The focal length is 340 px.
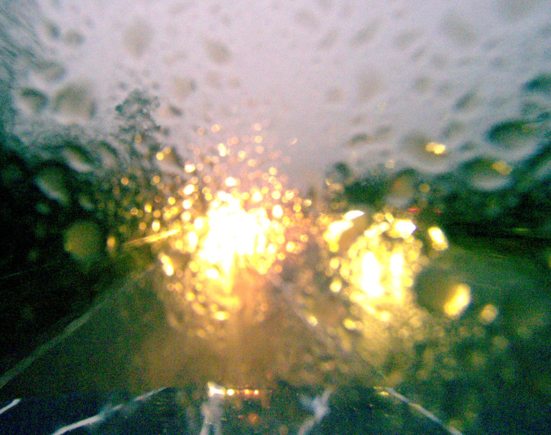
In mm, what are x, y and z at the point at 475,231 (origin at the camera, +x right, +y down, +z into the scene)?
(7614, 545, 14900)

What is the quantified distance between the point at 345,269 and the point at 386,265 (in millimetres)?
1443

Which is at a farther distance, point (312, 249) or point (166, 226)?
point (166, 226)

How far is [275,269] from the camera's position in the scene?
10.3 metres

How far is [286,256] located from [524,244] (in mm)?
7586

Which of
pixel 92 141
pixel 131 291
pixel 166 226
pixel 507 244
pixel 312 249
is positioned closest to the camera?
pixel 131 291

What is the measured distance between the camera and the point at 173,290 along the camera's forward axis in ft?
24.0

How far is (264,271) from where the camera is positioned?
32.0 feet

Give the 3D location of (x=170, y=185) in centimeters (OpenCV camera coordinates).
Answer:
(-1956, -579, 5838)

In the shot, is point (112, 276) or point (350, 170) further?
point (112, 276)

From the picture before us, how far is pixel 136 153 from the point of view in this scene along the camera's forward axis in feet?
147

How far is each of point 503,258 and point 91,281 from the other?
42.4 ft

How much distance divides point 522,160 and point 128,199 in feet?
186

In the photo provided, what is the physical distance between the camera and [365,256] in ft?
57.0

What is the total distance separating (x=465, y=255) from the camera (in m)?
13.2

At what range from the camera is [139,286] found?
7.70 meters

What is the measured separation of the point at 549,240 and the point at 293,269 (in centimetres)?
794

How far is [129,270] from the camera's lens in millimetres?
9745

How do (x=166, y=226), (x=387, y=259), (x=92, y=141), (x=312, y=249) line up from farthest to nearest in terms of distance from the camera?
1. (x=166, y=226)
2. (x=92, y=141)
3. (x=312, y=249)
4. (x=387, y=259)

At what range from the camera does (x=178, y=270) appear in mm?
10034

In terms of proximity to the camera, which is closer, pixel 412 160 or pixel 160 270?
pixel 412 160

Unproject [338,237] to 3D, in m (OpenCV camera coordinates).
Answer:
(2.91, 1.04, 17.92)

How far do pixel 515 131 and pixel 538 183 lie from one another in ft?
26.6
